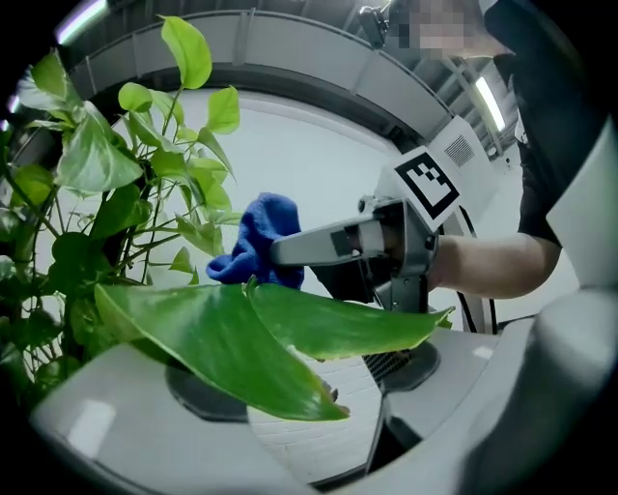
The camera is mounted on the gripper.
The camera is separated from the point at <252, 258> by 13cm.
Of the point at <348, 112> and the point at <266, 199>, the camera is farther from the point at <348, 112>.
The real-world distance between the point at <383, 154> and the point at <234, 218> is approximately 180cm.
